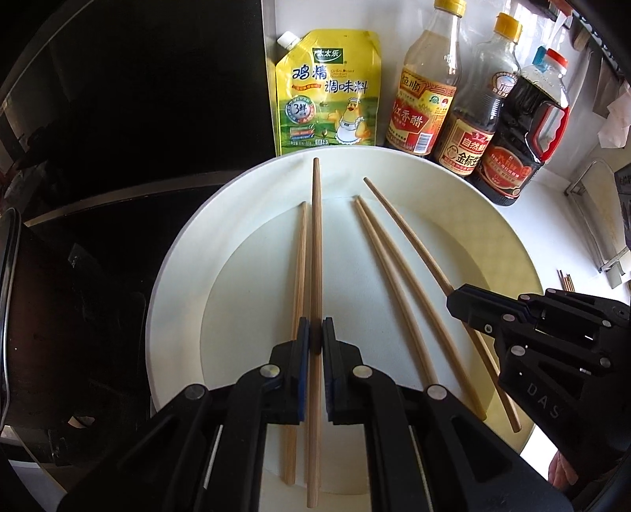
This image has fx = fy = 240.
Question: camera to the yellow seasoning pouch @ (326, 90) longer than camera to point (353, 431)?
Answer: Yep

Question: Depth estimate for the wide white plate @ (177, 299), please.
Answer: About 14.3 centimetres

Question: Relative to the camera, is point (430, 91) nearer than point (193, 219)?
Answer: Nope

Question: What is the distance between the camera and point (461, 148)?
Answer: About 23.4 centimetres

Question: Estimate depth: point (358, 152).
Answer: About 18.9 centimetres

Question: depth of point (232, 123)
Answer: About 21.2 centimetres

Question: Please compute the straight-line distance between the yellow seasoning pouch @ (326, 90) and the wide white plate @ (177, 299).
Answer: About 26.9 centimetres

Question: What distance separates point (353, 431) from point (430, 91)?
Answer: About 31.1 centimetres

